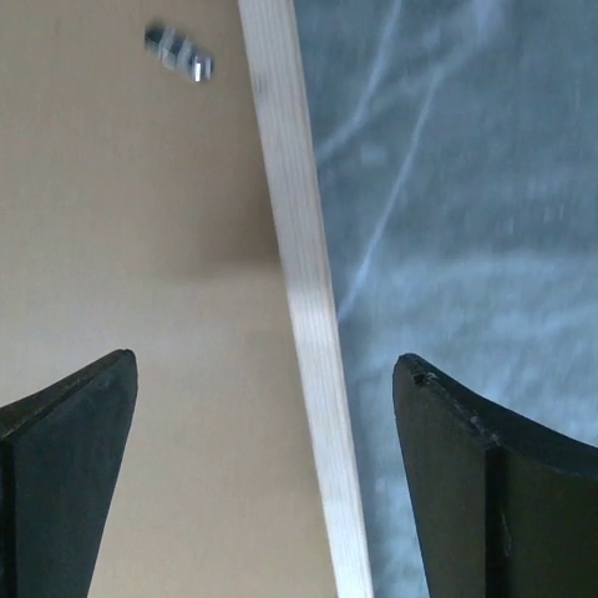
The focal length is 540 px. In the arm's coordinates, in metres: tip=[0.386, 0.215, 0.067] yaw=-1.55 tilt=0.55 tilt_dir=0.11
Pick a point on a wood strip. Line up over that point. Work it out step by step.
Wood strip: at (328, 393)
Spot straight below the gripper: (278, 301)
Gap right in the picture ~ 0.019 m
Gap up in the picture ~ -0.036 m
Picture right, in the arm's axes = (cos(yaw), sin(yaw)) = (cos(-1.55), sin(-1.55)) = (0.021, -1.000)
Picture up, in the arm's axes = (-sin(yaw), cos(yaw)) = (1.000, 0.021)
Move = gap right * picture right + gap up * picture up = 0.019 * (0.021, -1.000) + (-0.036) * (1.000, 0.021) = (-0.036, -0.020) m
Target = tip + move = (0.386, 0.215) + (-0.036, -0.020) = (0.350, 0.195) m
Distance to move = sqrt((-0.036)**2 + (-0.020)**2) = 0.041 m
Lined up before the move (within 0.02 m)? 0.041 >= 0.02, so no
